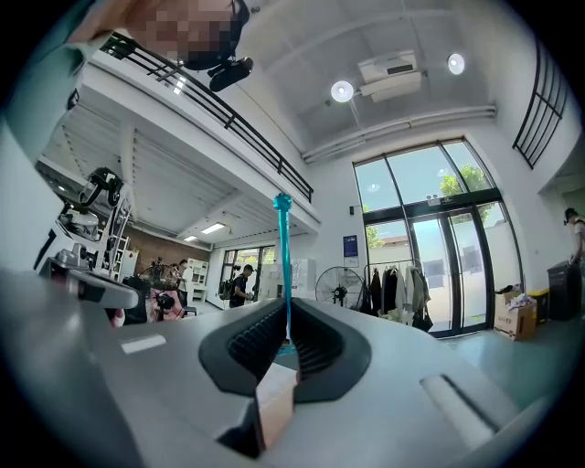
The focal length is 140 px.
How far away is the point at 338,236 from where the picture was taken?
9.726 feet

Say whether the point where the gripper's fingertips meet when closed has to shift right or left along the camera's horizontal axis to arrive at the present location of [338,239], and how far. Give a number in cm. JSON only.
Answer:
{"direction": "right", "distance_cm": 100.6}

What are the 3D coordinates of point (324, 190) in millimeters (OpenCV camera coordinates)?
(833, -1112, 3605)

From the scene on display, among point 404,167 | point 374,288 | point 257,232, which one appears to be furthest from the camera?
point 257,232

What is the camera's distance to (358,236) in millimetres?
2704

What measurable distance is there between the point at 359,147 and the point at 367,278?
11.348ft

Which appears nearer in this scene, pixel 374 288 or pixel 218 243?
pixel 374 288

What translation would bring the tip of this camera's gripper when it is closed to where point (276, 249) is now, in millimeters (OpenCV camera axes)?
(-477, 454, 3775)

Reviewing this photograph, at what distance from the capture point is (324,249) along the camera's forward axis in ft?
10.055

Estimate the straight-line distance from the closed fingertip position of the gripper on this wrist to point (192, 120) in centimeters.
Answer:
194.1

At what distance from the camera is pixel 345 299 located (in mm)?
1962

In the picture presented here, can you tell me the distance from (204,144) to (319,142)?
13.256 feet

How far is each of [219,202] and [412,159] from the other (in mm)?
4748

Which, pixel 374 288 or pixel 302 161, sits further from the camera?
pixel 302 161

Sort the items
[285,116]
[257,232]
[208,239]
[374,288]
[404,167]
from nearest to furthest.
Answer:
[374,288] → [404,167] → [285,116] → [257,232] → [208,239]

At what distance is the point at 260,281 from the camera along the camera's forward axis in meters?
3.306

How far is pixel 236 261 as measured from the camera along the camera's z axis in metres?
5.039

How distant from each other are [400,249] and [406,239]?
0.242m

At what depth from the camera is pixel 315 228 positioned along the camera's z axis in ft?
10.413

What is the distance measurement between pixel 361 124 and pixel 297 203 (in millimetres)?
3281

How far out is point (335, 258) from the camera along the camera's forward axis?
2845 millimetres

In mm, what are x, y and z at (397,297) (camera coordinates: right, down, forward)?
(1622, 1036, 1724)

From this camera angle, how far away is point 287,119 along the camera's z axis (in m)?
3.198

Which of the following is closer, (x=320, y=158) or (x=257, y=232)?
(x=320, y=158)

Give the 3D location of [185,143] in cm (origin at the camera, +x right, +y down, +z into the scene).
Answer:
(-114.9, -92.9, 108.3)

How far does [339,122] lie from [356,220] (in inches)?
124.99

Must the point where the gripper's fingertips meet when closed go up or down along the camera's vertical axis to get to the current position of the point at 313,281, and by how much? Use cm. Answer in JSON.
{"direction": "down", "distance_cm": 101.7}
